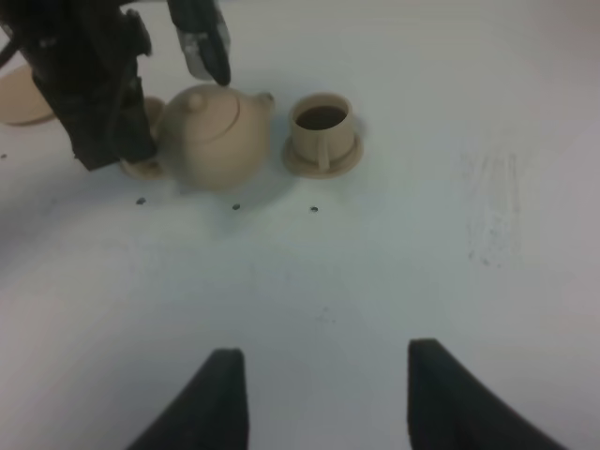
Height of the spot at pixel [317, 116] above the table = 33 mm
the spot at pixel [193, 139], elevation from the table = 98 mm
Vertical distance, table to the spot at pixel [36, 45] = 196 mm
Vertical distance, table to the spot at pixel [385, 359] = 0 mm
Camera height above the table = 352 mm
